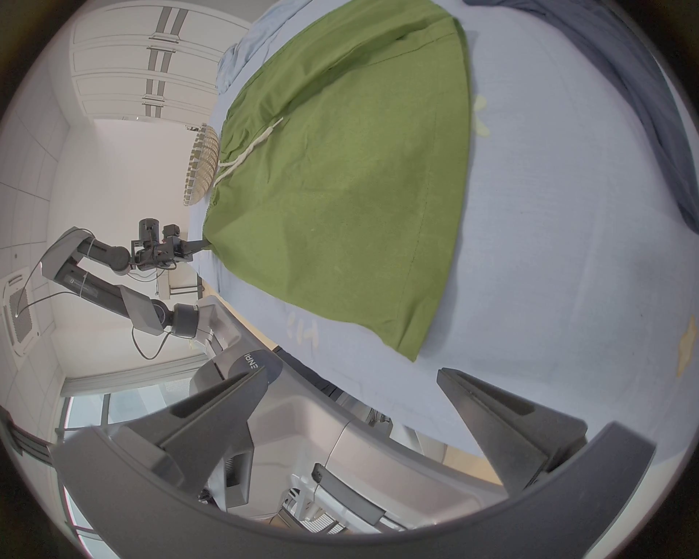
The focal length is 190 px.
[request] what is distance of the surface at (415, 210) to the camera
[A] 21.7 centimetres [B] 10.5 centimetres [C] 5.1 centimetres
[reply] B
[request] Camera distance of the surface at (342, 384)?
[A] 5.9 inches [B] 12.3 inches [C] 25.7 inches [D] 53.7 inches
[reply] A
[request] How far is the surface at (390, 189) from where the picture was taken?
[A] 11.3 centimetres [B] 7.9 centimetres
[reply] A
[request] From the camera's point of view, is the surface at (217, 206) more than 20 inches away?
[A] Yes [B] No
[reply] B
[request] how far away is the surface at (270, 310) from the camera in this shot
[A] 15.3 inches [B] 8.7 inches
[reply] B
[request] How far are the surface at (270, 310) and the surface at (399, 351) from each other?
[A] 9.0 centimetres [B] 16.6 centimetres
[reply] B
